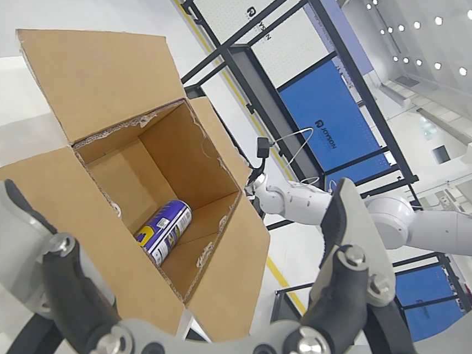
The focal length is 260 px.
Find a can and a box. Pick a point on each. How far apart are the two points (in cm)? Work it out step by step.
Can: at (160, 233), depth ≈ 45.6 cm
Box: at (143, 147), depth ≈ 60.5 cm
Difference across the image ≈ 17.6 cm
Depth difference = 60.5 - 45.6 = 14.9 cm
Distance = √(difference across the image² + depth difference²) = √(17.6² + 14.9²) = 23.1 cm
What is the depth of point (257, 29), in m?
2.841
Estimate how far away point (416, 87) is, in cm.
525.3
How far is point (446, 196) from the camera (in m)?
4.401
